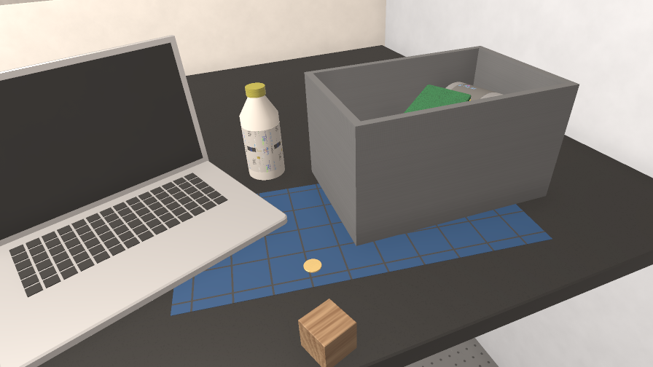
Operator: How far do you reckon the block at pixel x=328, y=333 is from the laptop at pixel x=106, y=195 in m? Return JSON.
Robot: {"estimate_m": 0.427}
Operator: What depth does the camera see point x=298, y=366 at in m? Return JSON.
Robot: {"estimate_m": 0.394}
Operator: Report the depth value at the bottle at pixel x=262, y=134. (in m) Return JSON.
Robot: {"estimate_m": 0.632}
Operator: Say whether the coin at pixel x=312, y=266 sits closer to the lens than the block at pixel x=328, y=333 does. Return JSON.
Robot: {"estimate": false}
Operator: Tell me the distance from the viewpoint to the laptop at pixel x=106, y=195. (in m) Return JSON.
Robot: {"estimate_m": 0.618}
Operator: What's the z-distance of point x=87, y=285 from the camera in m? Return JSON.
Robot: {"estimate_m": 0.479}
